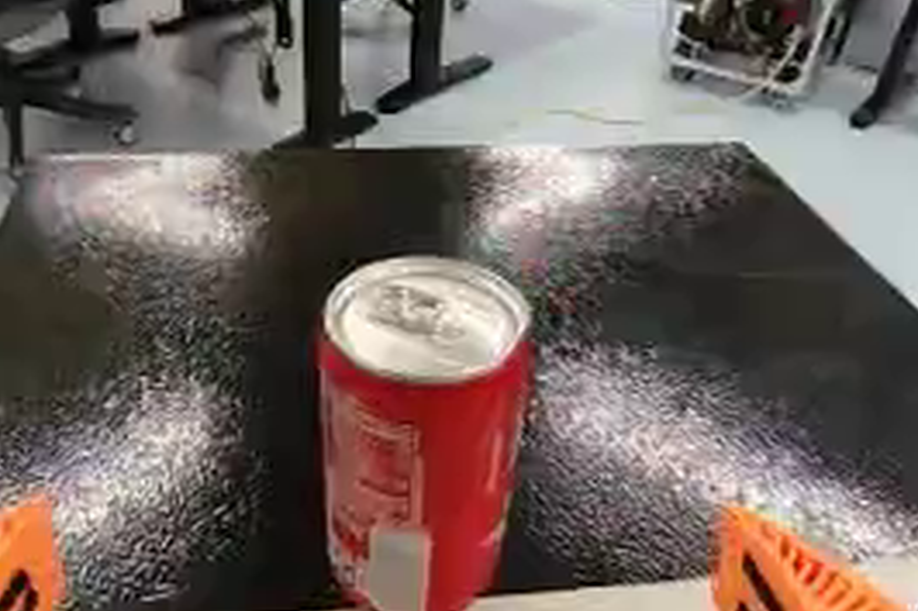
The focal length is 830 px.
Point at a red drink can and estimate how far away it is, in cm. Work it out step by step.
Location: (426, 457)
Opposite edges: (322, 440), (519, 440)
Apparent span = 519 − 322 = 197 px
True span ≈ 5.4 cm
Depth = focal length × true span ÷ apparent span = 830 × 5.4 ÷ 197 = 22.8 cm
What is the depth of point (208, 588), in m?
0.277
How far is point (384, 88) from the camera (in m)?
2.696
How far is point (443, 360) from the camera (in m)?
0.206
